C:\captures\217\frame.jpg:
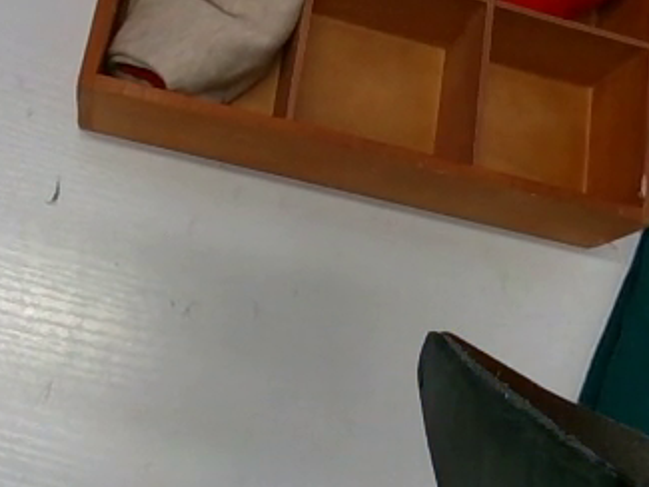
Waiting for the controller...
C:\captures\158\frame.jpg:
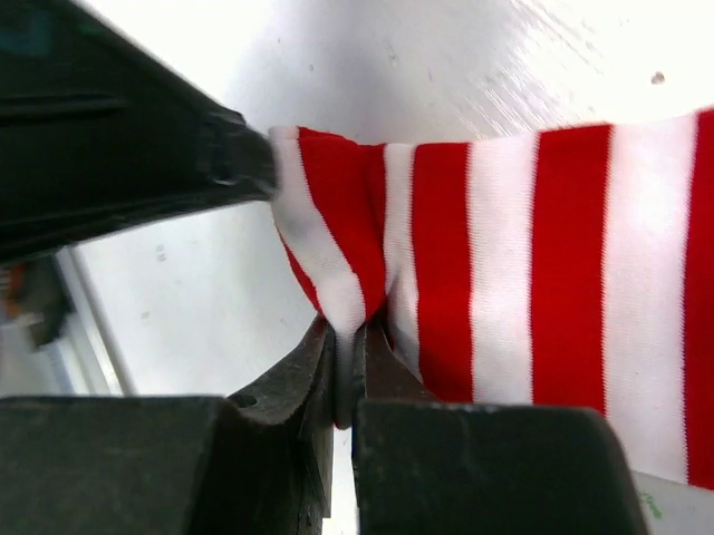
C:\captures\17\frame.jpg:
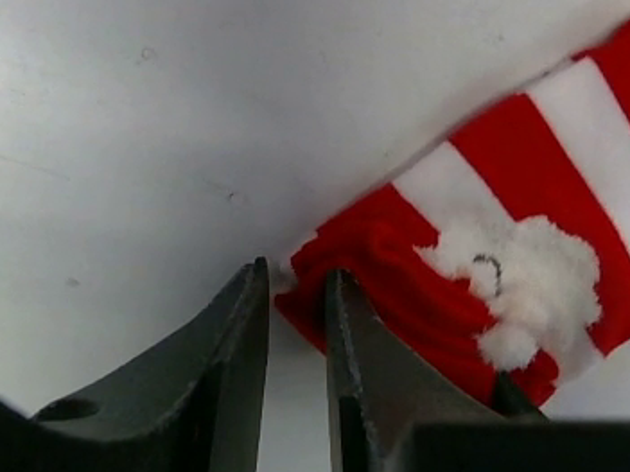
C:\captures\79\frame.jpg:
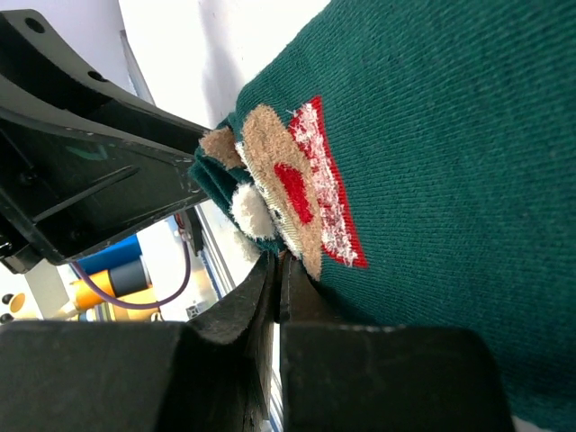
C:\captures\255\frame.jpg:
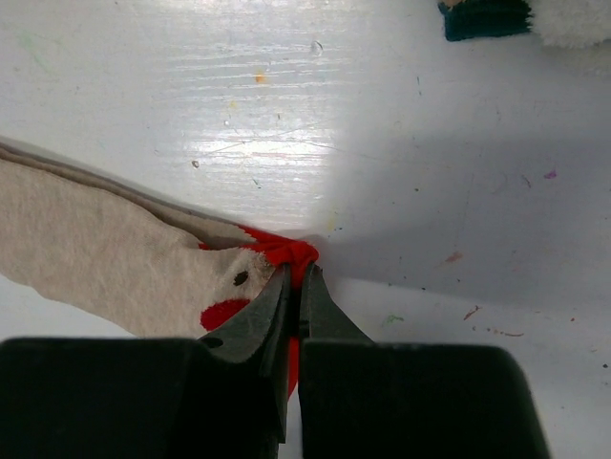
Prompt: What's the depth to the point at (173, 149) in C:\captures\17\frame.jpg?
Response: 0.136 metres

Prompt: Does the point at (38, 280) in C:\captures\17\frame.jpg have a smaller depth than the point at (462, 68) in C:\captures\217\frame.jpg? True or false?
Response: true

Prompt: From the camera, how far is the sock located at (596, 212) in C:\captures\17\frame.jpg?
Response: 0.169 metres

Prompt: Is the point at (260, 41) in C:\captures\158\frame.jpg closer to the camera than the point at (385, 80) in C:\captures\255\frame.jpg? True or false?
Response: false

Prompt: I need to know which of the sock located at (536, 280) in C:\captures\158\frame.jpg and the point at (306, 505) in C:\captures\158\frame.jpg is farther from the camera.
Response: the sock located at (536, 280) in C:\captures\158\frame.jpg

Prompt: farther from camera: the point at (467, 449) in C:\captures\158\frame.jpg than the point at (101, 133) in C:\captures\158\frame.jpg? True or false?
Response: false

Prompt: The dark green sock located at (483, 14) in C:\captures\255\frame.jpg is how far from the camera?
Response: 0.088 metres

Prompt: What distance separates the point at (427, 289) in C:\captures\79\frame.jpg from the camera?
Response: 0.068 metres

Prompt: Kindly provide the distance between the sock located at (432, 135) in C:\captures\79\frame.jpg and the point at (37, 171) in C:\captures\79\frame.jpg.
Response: 0.162 metres

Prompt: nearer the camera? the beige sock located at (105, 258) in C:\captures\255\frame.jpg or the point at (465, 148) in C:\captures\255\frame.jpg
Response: the point at (465, 148) in C:\captures\255\frame.jpg

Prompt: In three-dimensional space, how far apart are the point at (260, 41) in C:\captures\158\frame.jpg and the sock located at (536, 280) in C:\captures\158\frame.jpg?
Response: 0.142 metres

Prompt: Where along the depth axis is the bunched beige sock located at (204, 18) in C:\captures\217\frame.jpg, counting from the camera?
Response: 0.330 metres

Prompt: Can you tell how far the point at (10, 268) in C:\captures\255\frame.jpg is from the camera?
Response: 0.197 metres

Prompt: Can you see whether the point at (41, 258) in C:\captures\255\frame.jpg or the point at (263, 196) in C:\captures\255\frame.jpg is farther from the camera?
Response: the point at (41, 258) in C:\captures\255\frame.jpg

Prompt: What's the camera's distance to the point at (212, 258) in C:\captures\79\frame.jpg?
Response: 0.378 metres

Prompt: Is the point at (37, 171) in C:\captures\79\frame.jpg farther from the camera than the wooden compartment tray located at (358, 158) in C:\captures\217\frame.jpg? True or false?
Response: false

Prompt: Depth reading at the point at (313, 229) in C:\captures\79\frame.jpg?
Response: 0.102 metres

